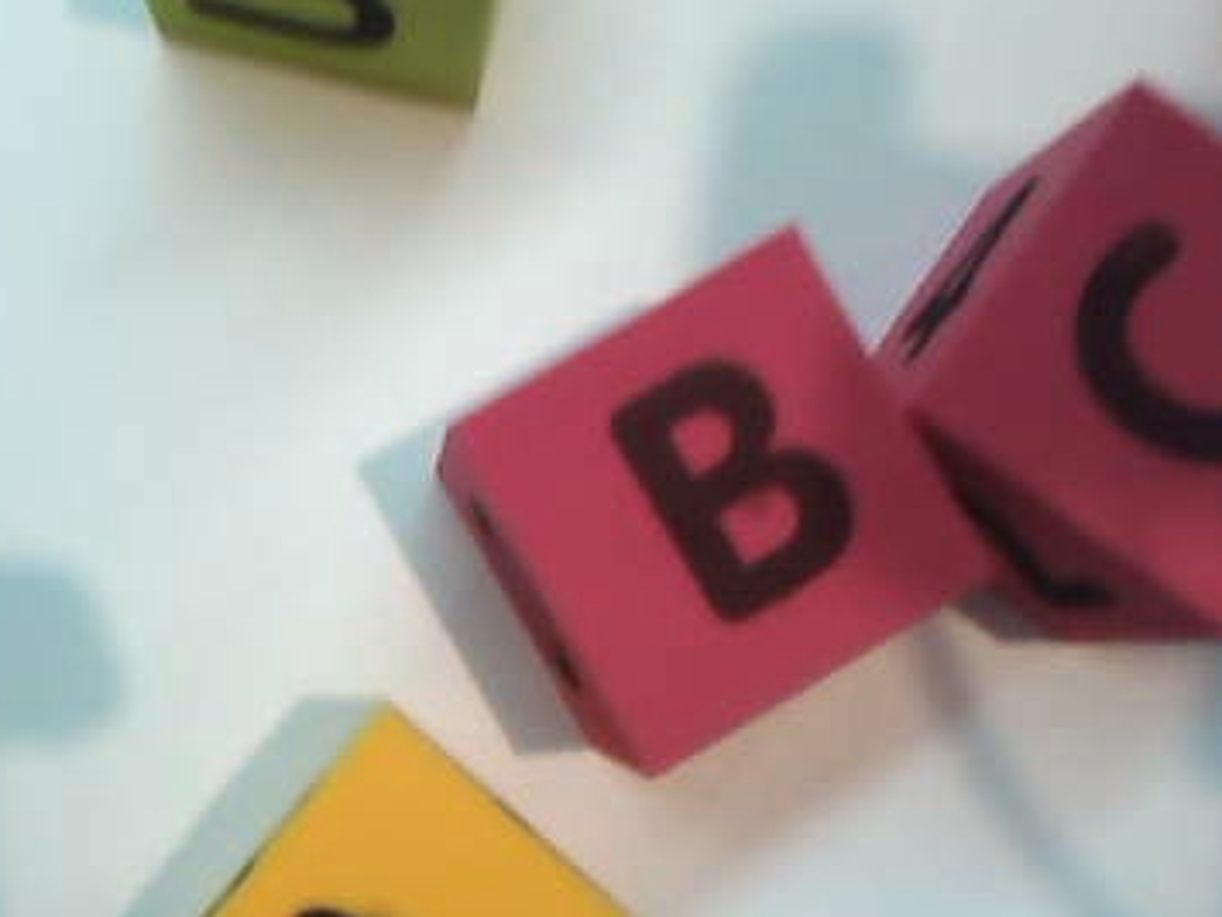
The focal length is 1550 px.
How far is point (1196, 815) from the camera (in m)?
0.242
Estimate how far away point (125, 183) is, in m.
0.243
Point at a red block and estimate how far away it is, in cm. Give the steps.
Position in the image: (708, 510)
Opposite edges: (606, 338), (807, 682)
Apparent size = √((807 - 606)² + (682 - 338)²) = 398 px
Actual size ≈ 4.9 cm
Depth = focal length × actual size / apparent size = 1550 × 4.9 / 398 = 19.1 cm
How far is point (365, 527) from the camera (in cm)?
24.2
